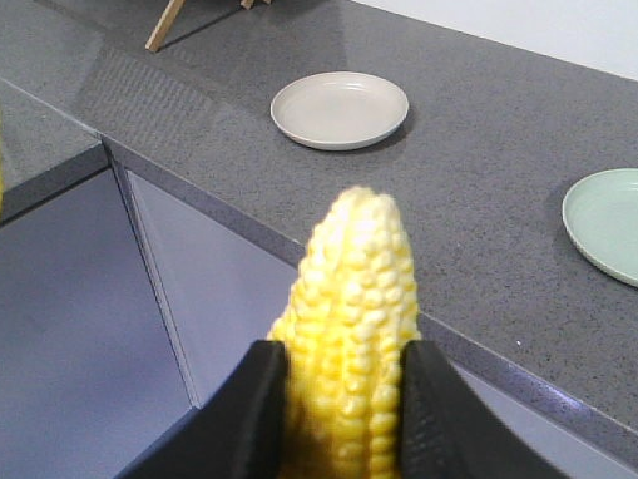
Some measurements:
(1) How much extra distance from the camera does the spot at pixel x=65, y=83 have compared with the spot at pixel x=584, y=129? Tell me briefly.
Solution: by 6.5 in
(2) How much extra distance from the camera does the spot at pixel x=375, y=64 have compared with the spot at pixel x=344, y=473? Tell me briefly.
Solution: by 36.1 in
(3) How much extra distance from the camera does the spot at pixel x=227, y=15 have compared with the spot at pixel x=302, y=69? Tell me briefly.
Solution: by 6.5 in
(4) What's the camera's distance to the spot at pixel x=218, y=277? Answer in a sentence.
Solution: I'd estimate 35.5 in.
